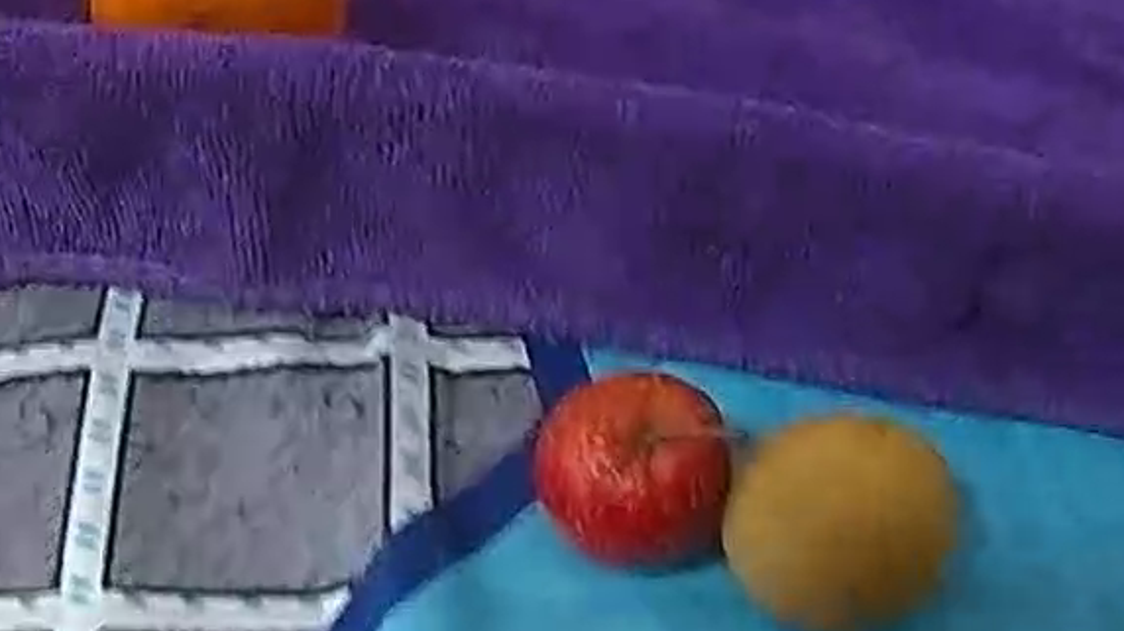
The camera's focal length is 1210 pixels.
1. Suppose each object is pasted where the other one was. Is the red apple now to the left or right of the tan fruit at (843, 510)?
(A) right
(B) left
(A) right
2. If the photo were rotated 90 degrees counterclockwise, would the tan fruit at (843, 510) appear above or below the red apple?
(A) below
(B) above
(B) above
